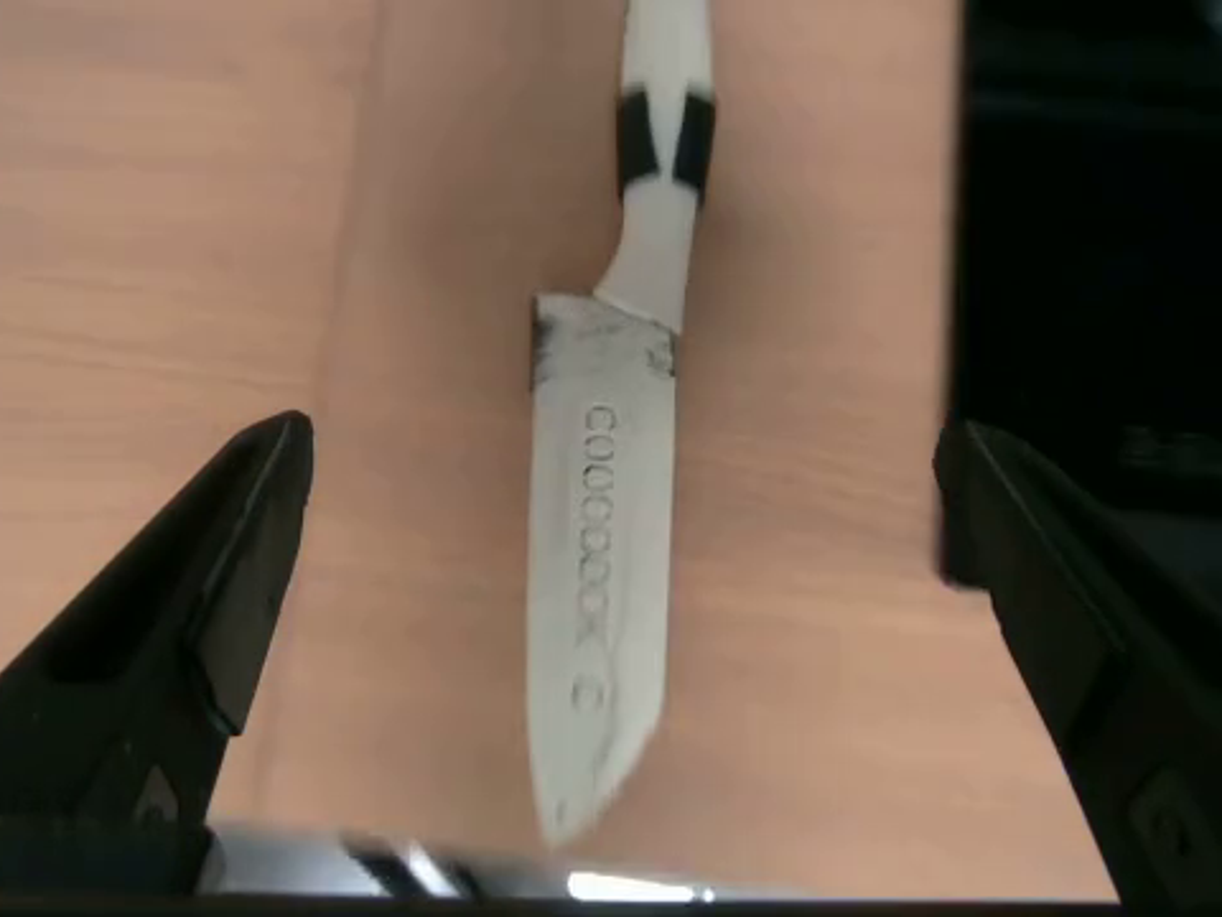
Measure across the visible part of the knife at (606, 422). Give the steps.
Actual span ~ 4.4 cm
Endpoints: (534, 416), (676, 428)
Span in pixels = sqrt((676 - 534)**2 + (428 - 416)**2) = 143 px
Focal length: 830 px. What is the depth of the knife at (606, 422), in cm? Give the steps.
Depth = focal length * actual span / span in pixels = 830 * 4.4 / 143 = 25.5 cm
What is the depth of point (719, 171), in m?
0.281
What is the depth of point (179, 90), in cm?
29.5
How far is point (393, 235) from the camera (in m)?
0.282
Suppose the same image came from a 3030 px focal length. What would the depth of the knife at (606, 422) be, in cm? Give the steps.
Depth = focal length * actual span / span in pixels = 3030 * 4.4 / 143 = 93.2 cm
